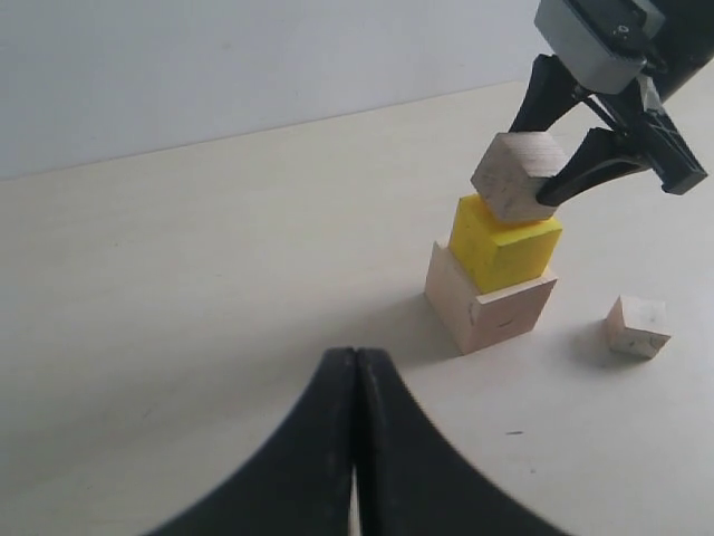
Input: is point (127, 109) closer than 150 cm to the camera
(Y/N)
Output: Y
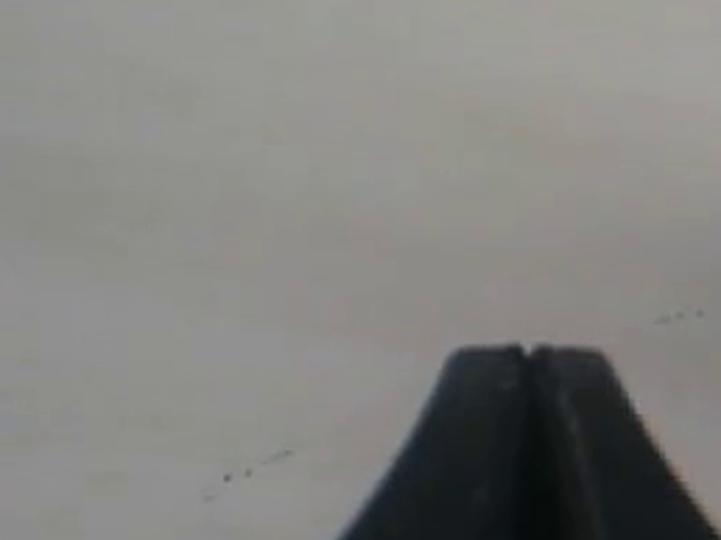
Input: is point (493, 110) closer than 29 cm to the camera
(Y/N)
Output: N
